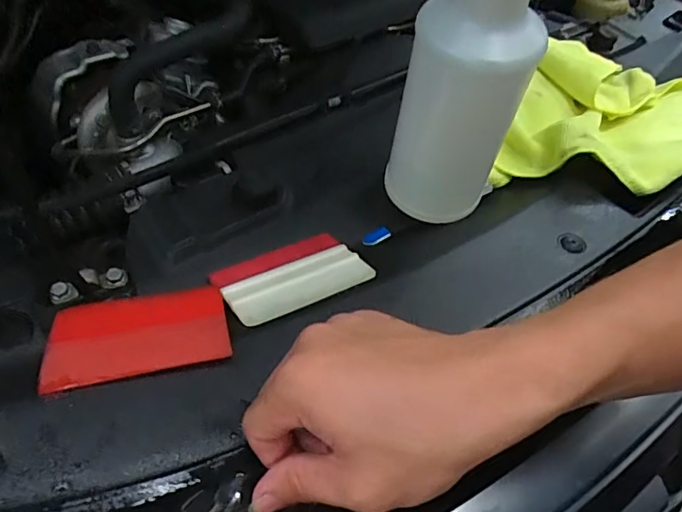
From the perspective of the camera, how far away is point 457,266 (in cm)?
37.8

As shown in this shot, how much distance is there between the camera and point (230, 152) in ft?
1.490

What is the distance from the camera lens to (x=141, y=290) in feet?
1.198

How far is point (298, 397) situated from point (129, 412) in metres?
0.111

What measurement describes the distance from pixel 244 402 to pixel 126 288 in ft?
0.452

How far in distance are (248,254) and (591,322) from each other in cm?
24.1

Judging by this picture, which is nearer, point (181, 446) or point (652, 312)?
point (652, 312)

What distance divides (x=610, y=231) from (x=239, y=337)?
0.306 m

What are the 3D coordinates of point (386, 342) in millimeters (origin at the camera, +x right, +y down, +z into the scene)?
(21, 40, 238)

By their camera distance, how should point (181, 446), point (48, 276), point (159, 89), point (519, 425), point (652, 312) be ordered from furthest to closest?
point (159, 89)
point (48, 276)
point (181, 446)
point (652, 312)
point (519, 425)

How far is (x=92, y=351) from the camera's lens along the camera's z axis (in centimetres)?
29.4

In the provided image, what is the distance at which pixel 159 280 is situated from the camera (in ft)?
1.208

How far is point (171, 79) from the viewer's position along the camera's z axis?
0.572 m

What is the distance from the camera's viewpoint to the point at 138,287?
0.365 m

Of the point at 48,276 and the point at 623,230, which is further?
the point at 623,230

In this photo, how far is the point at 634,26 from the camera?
748mm

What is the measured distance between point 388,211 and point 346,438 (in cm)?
25.6

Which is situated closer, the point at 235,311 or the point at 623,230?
the point at 235,311

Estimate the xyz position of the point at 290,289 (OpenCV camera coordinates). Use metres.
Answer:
(-0.035, 0.023, 0.349)

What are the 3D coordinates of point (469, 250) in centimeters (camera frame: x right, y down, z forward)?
(9.8, -0.4, 39.2)

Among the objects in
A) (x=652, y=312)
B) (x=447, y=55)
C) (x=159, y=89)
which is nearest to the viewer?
(x=652, y=312)

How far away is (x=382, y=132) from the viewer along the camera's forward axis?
0.508 meters

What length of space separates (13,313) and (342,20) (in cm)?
58.7
